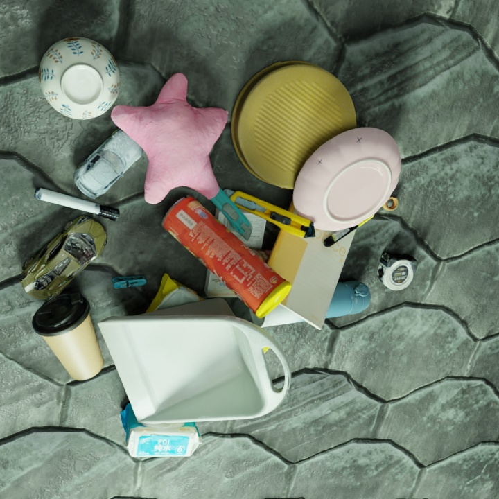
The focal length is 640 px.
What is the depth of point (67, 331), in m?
0.982
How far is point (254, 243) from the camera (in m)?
1.063
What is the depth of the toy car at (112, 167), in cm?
95.4
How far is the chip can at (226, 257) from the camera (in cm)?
97.7
